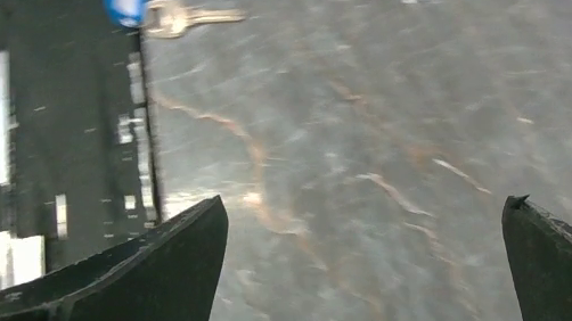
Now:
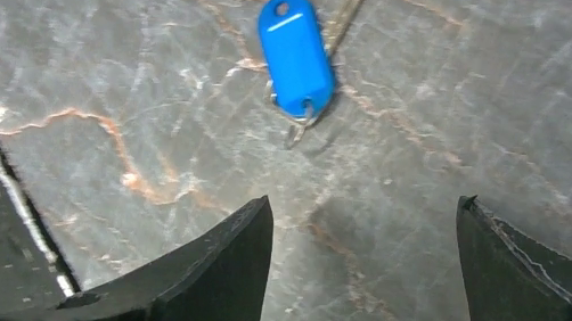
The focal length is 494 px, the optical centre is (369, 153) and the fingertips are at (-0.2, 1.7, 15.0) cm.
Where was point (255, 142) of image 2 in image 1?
[359, 230]
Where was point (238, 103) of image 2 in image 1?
[358, 198]
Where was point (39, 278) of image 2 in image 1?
[129, 224]
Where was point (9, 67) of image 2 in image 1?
[192, 60]
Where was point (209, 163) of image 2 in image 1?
[319, 223]
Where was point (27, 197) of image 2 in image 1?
[154, 160]
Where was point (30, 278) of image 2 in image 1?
[120, 220]
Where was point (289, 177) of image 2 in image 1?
[374, 266]
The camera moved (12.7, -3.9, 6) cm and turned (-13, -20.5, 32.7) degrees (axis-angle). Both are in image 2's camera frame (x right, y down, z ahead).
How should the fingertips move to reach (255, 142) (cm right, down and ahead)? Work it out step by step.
In image 1: (359, 230)
Lens distortion: small
With the camera's turn undone = (359, 230) rotated by (13, 20.5, -32.7) degrees = (547, 64)
Shift in x = 547 - 255 = 292 px
Pixels from centre = 547 - 369 = 178 px
Depth = (focal length * move right - pixels from centre * move ahead) / shift = (494 * 12.7 - 178 * 6) / 292 = (6273.8 - 1068) / 292 = 5205.8 / 292 = 17.8 cm
Right of the camera = (x - centre x) * depth / focal length = (255 - 369) * 17.8 / 494 = -4.1 cm
Down from the camera = (y - centre y) * depth / focal length = (142 - 153) * 17.8 / 494 = -0.4 cm
From the fingertips = (right, down, depth) - fingertips = (-4.1, -0.4, 17.8) - (-0.2, 1.7, 15.0) = (-3.9, -2.1, 2.8) cm
Between the fingers? no
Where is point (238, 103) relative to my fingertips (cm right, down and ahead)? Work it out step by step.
In image 1: (358, 198)
Lens distortion: small
With the camera's turn undone = (358, 198) rotated by (13, 20.5, -32.7) degrees = (528, 36)
Shift in x = 528 - 238 = 290 px
Pixels from centre = 528 - 369 = 159 px
Depth = (focal length * move right - pixels from centre * move ahead) / shift = (494 * 12.7 - 159 * 6) / 290 = (6273.8 - 954) / 290 = 5319.8 / 290 = 18.3 cm
Right of the camera = (x - centre x) * depth / focal length = (238 - 369) * 18.3 / 494 = -4.9 cm
Down from the camera = (y - centre y) * depth / focal length = (103 - 153) * 18.3 / 494 = -1.9 cm
From the fingertips = (right, down, depth) - fingertips = (-4.9, -1.9, 18.3) - (-0.2, 1.7, 15.0) = (-4.7, -3.6, 3.3) cm
Between the fingers? no
